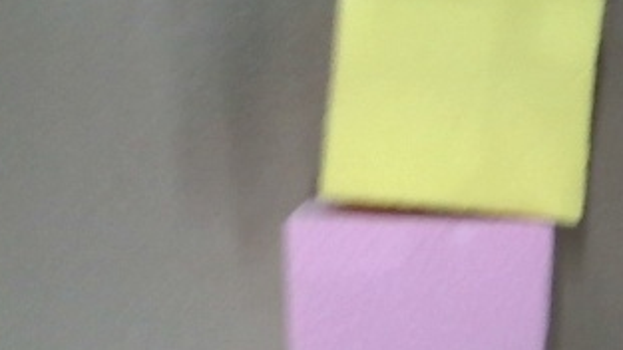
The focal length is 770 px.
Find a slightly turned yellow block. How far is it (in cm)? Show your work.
Pixel: (468, 20)
Edge pixels: (335, 55), (595, 81)
Size in pixels = √((595 - 335)² + (81 - 55)²) = 261 px
Actual size ≈ 5.8 cm
Depth = focal length × actual size / size in pixels = 770 × 5.8 / 261 = 17.1 cm
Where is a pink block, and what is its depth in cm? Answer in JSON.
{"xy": [416, 313], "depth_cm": 17.4}
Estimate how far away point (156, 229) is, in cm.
23.1
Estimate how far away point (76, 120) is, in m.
0.228
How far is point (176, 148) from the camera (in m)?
0.229
